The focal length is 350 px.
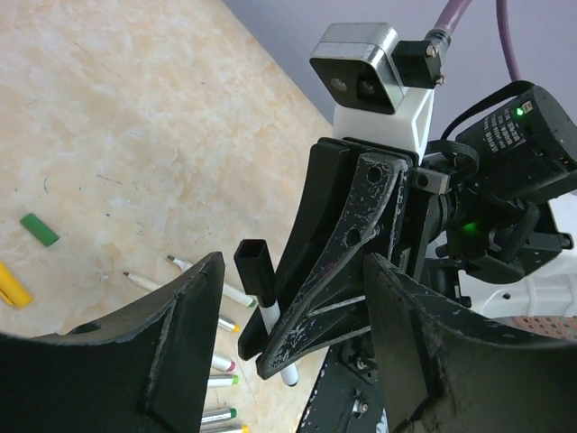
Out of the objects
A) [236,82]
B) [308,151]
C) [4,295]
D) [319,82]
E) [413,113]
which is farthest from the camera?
[319,82]

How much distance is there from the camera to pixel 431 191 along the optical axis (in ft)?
0.573

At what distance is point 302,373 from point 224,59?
0.454 m

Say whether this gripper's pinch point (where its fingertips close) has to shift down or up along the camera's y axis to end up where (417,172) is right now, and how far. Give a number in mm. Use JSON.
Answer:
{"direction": "up", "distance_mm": 41}

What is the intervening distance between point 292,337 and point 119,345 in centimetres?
12.4

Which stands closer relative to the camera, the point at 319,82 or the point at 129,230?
the point at 129,230

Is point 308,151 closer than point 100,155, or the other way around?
point 100,155

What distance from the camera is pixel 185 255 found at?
384 mm

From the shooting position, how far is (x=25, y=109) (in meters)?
0.335

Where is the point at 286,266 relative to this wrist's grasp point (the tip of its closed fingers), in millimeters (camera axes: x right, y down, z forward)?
(-5, 7, 40)

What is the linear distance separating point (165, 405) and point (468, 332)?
7.1 centimetres

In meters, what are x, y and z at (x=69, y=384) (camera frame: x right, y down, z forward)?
(-0.034, 0.025, 0.052)

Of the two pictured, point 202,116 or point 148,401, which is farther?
point 202,116

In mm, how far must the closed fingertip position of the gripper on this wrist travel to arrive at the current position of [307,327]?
52

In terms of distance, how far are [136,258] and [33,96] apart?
188 millimetres

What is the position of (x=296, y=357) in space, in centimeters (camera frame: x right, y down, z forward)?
(0.2, 7.3, 18.1)

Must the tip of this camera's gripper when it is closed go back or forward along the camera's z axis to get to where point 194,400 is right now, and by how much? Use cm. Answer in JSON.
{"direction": "back", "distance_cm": 4.3}

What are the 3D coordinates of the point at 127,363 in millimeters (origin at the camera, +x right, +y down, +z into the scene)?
(-30, 27, 64)

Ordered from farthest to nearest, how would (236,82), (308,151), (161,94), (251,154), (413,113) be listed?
(308,151) > (236,82) > (251,154) > (161,94) > (413,113)

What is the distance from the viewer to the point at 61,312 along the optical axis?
29.7 centimetres

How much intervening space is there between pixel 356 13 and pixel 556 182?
46.1 centimetres

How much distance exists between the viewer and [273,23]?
2.024ft

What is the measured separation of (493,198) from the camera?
226 mm

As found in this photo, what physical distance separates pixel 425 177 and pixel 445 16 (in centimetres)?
7.6

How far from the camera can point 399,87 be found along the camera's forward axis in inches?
6.87

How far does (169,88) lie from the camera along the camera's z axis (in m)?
0.448

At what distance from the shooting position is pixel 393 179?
0.167 metres
